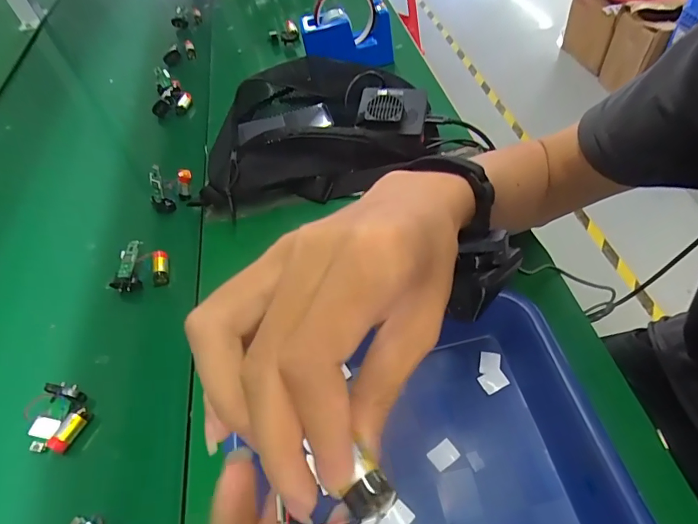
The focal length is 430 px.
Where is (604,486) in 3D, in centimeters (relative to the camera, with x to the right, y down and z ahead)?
(16.1, 14.2, 27.1)

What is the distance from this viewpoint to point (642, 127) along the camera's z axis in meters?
0.27

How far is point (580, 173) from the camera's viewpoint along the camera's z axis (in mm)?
332

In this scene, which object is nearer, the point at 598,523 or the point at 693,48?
the point at 693,48

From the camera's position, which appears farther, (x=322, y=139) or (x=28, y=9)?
(x=28, y=9)

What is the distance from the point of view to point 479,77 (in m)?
2.04

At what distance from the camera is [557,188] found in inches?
13.49

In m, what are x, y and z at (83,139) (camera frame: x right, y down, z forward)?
(-0.699, -0.323, 1.133)

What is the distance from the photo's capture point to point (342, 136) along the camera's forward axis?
18.62 inches

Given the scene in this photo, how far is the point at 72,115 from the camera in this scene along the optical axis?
3.676 ft

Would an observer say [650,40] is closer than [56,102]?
No

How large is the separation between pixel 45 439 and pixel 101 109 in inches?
40.98

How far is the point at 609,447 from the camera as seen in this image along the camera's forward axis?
0.27m

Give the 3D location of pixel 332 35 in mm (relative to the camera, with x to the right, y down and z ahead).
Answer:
(-26, -344, 656)

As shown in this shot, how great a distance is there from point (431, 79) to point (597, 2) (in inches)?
66.89

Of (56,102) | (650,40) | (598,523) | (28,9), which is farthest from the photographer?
(650,40)

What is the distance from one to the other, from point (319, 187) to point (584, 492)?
1.225ft

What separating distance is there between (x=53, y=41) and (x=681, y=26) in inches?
74.21

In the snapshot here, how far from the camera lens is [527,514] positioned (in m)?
0.28

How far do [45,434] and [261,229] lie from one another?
287 millimetres

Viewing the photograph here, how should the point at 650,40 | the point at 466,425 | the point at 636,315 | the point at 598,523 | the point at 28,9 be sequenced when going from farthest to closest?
the point at 650,40
the point at 28,9
the point at 636,315
the point at 466,425
the point at 598,523

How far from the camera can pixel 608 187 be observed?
13.19 inches

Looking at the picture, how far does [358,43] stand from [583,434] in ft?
1.95
